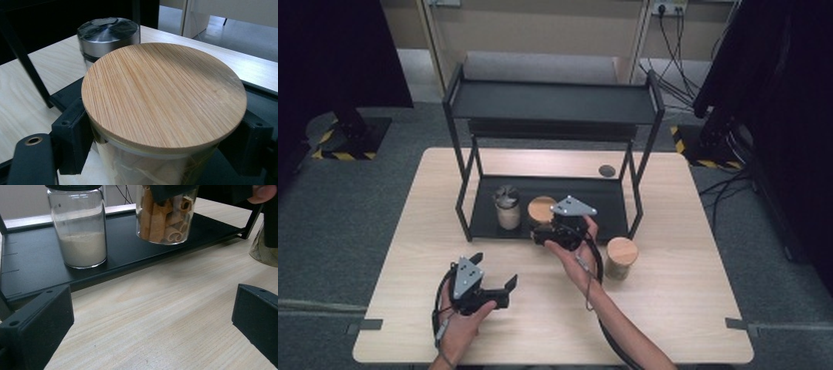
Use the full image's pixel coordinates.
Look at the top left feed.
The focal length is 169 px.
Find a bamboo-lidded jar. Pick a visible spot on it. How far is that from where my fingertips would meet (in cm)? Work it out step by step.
Where the fingertips would meet: at (149, 102), depth ≈ 11.2 cm
Bamboo-lidded jar: at (164, 101), depth ≈ 6.6 cm
Ahead = object depth − fingertip depth = 6.6 − 11.2 = -4.6 cm
Right of the fingertips ≈ 0.2 cm
Down from the fingertips ≈ -0.3 cm
Distance = √(ahead² + right² + down²) = √((-4.6)² + 0.2² + (-0.3)²) = 4.6 cm
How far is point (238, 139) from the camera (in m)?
0.073
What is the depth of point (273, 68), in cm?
30.2
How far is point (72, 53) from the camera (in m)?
0.360
